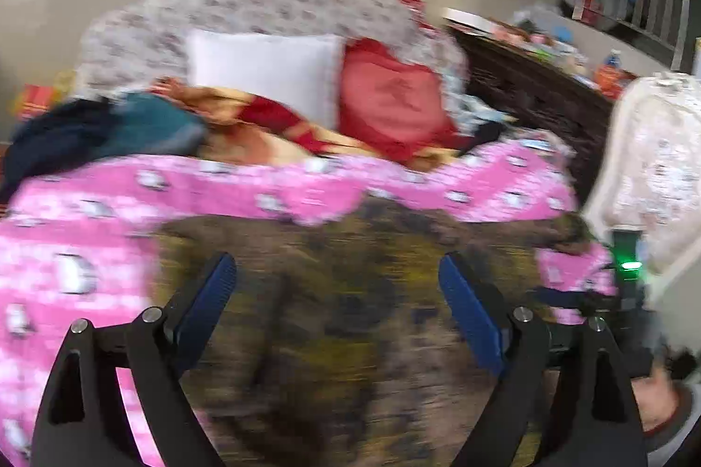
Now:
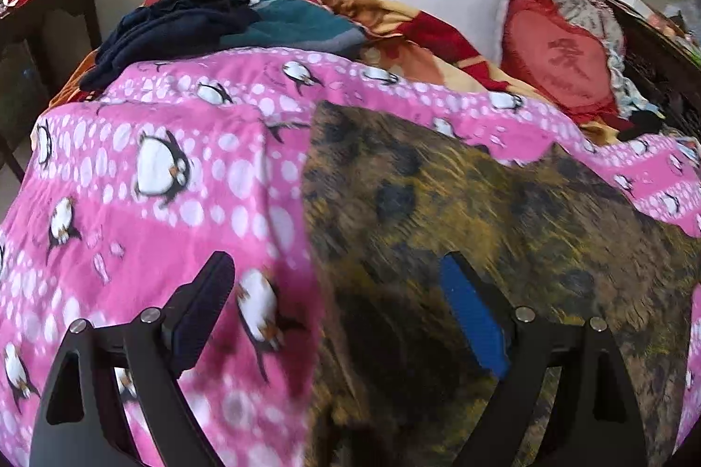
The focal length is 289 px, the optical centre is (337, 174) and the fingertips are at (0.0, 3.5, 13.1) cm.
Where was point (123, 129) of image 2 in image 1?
[40, 247]
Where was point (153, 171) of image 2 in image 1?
[71, 277]
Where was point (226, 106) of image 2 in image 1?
[105, 219]
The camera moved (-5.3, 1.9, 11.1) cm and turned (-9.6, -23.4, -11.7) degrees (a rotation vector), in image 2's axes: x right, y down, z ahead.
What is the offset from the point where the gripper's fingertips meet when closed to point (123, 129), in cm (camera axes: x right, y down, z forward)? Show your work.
In image 1: (40, 247)
Lens distortion: too large to triangulate
Estimated depth ≈ 17.3 cm
Right of the camera ≈ -16.3 cm
Down from the camera ≈ -3.4 cm
Offset = (right, down, depth) − fingertips = (-16.3, -3.4, 17.3) − (0.0, 3.5, 13.1) = (-16.3, -6.9, 4.2) cm
Between the fingers? no
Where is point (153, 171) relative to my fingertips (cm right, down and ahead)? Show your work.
In image 1: (71, 277)
Lens distortion: too large to triangulate
Estimated depth ≈ 16.5 cm
Right of the camera ≈ -12.3 cm
Down from the camera ≈ -0.2 cm
Offset = (right, down, depth) − fingertips = (-12.3, -0.2, 16.5) − (0.0, 3.5, 13.1) = (-12.3, -3.7, 3.4) cm
Between the fingers? no
